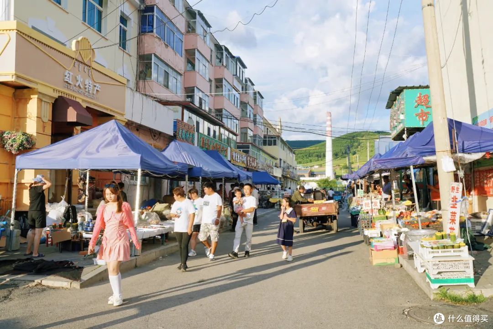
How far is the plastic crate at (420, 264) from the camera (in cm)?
710.9
